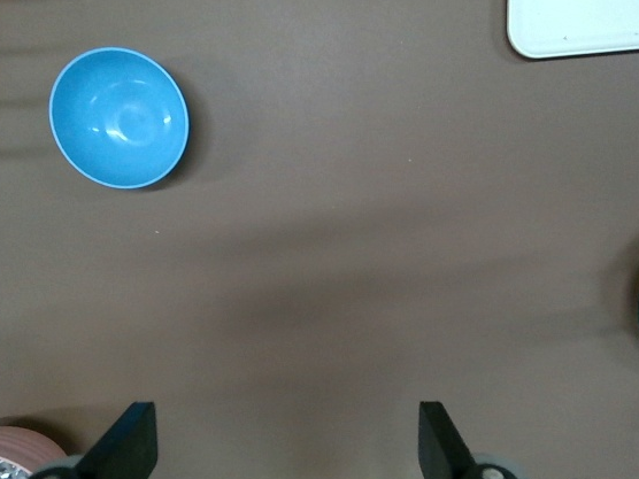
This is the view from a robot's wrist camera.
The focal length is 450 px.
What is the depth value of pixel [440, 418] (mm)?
Roughly 133 mm.
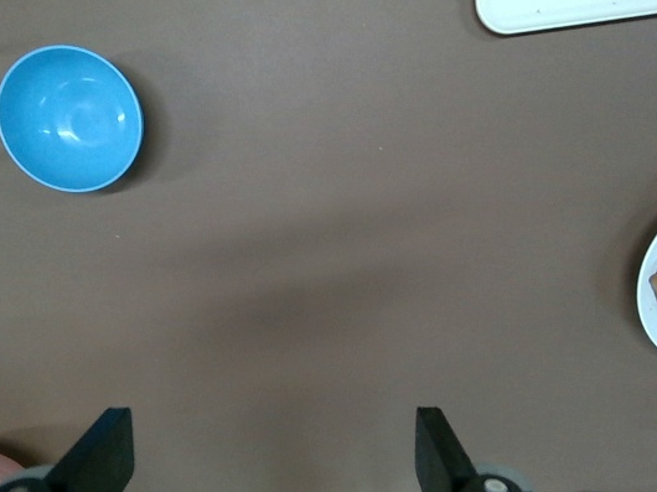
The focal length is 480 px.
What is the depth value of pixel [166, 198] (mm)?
Roughly 518 mm.
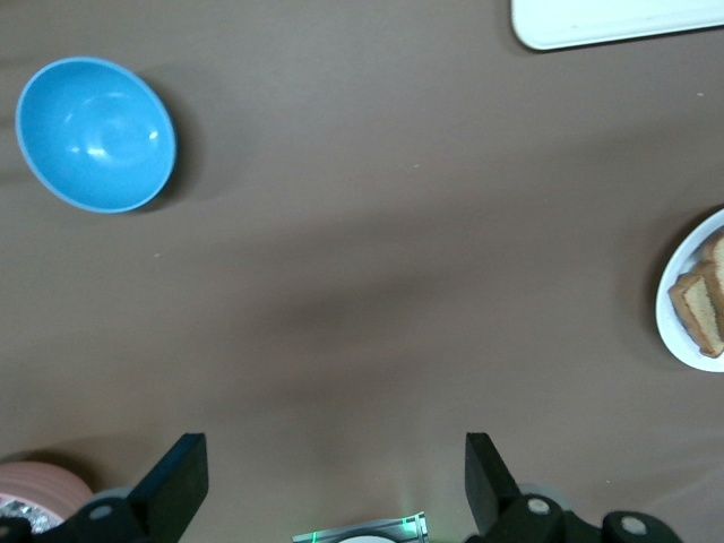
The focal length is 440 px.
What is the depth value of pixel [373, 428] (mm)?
Roughly 583 mm.
